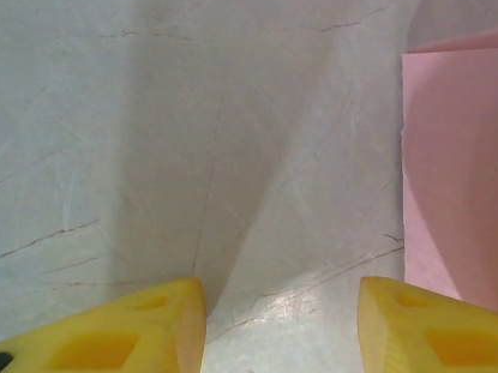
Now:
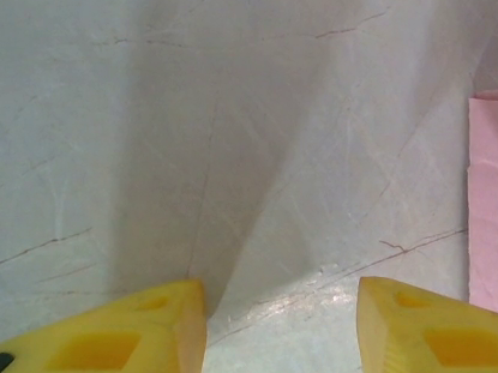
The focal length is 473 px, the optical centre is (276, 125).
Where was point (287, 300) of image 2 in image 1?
[292, 293]
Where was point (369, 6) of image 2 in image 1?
[372, 1]
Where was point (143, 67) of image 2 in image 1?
[150, 60]
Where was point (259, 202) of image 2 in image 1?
[264, 194]
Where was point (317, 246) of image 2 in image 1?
[321, 239]
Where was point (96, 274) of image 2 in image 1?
[103, 265]
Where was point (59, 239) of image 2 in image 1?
[67, 230]
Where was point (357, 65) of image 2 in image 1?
[360, 59]
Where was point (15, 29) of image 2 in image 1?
[24, 21]
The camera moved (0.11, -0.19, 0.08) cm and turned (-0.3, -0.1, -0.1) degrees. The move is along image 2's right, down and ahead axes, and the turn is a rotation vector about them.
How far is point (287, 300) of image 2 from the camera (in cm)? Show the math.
Match in image 1: (292, 293)
Lens distortion: small
With the camera's turn undone = (292, 293) rotated by (0.3, 0.1, 0.1) degrees = (293, 290)
Parallax in y = 290 - 300 = -10 px
Pixels from centre = 290 - 125 = 165 px
Depth = (focal length * move down - pixels from centre * move ahead) / parallax = (473 * (-0.19) - 165 * 0.08) / (-10) = (-89.87 - 13.2) / (-10) = -103.07 / (-10) = 10.3 cm
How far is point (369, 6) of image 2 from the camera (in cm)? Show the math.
Match in image 1: (372, 1)
Lens distortion: small
With the camera's turn undone = (372, 1) rotated by (0.3, 0.1, 0.1) degrees = (373, -2)
Parallax in y = -2 - 6 = -8 px, too small to triangulate
Depth ≈ 9.8 cm
